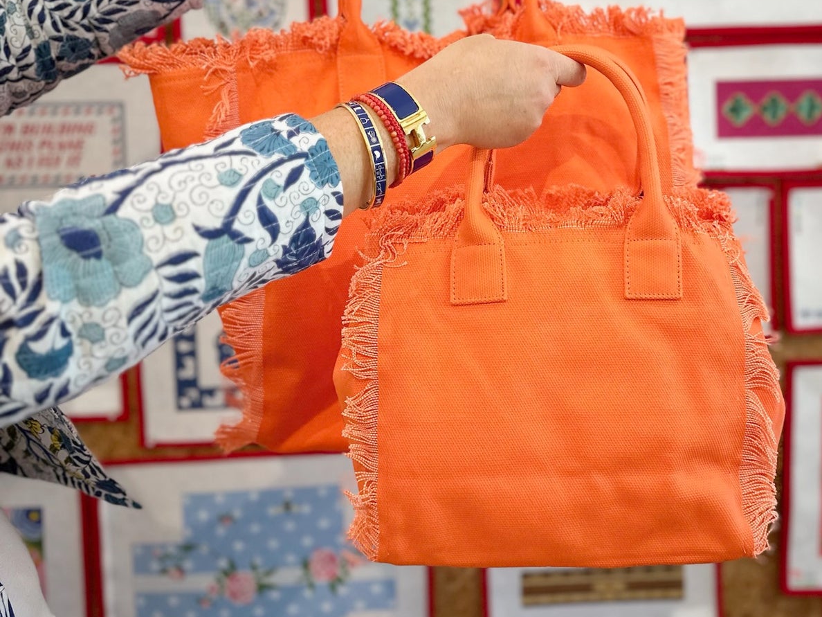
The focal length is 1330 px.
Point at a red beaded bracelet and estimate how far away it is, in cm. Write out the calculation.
Location: (392, 133)
Edges: (372, 93), (409, 174)
Apparent span = √((409 - 372)² + (174 - 93)²) = 89 px
Physical span ≈ 5.9 cm
Distance = focal length · physical span / apparent span = 1330 · 5.9 / 89 = 88.2 cm
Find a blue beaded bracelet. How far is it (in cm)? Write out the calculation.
Location: (372, 153)
Edges: (359, 102), (381, 205)
Apparent span = √((381 - 359)² + (205 - 102)²) = 105 px
Physical span ≈ 6.9 cm
Distance = focal length · physical span / apparent span = 1330 · 6.9 / 105 = 87.4 cm
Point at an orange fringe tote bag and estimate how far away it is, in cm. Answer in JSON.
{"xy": [355, 66], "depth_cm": 102.1}
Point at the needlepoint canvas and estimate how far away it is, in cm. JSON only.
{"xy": [251, 585], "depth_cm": 156.2}
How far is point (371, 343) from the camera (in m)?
0.93
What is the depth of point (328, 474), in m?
1.55
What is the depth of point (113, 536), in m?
1.55
